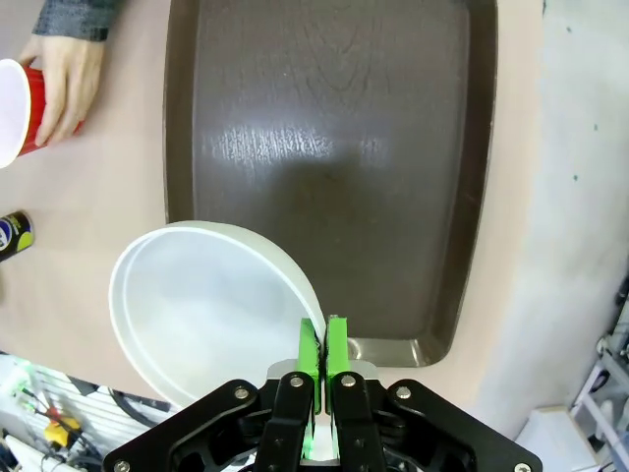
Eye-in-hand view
Pixel (x=151, y=317) vs pixel (x=432, y=141): is the first one nearer the camera?
Options: No | Yes
Yes
Pixel (x=211, y=87) vs pixel (x=152, y=292): is the first one nearer the camera?
Options: Yes | No
No
Pixel (x=582, y=93) vs pixel (x=302, y=147): is the first one nearer the camera?
Options: No | Yes
No
Check whether the distance from the camera to pixel (x=255, y=48) is below 160mm.
Options: Yes | No
No
